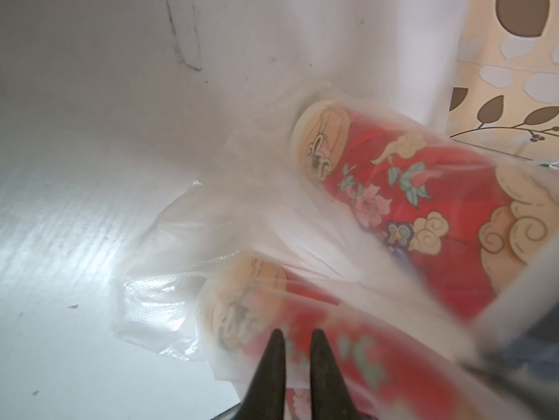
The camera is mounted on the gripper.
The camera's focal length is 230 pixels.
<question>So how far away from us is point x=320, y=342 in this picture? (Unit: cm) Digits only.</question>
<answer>8.3</answer>
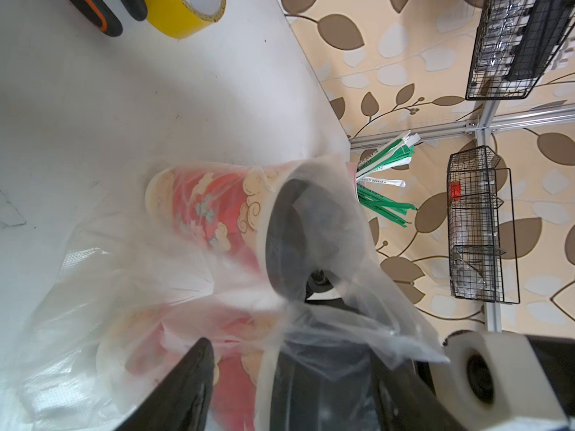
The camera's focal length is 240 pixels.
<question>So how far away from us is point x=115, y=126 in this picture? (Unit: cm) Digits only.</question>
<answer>21.3</answer>
